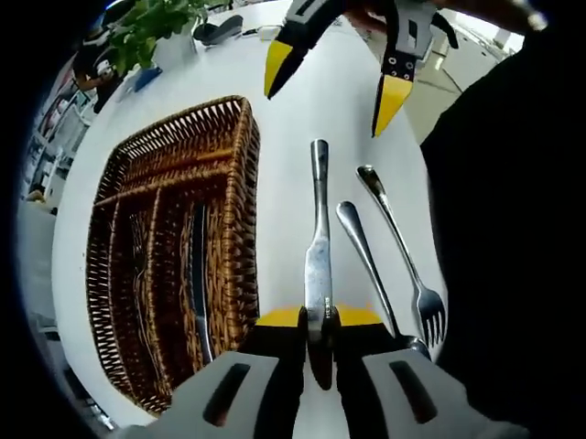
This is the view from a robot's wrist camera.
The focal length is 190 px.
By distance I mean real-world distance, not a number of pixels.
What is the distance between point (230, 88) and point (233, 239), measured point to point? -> ~27.1cm
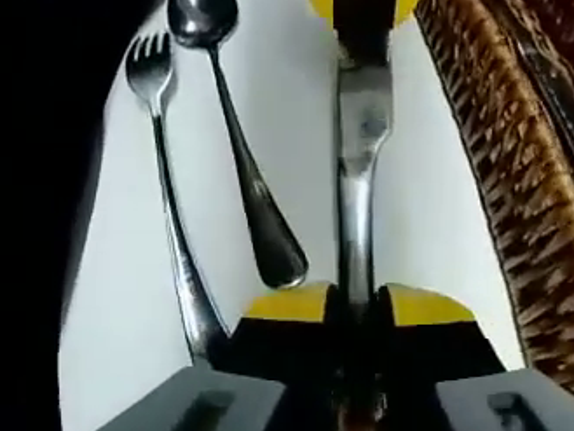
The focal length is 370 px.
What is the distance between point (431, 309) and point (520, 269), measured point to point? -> ~4.8cm
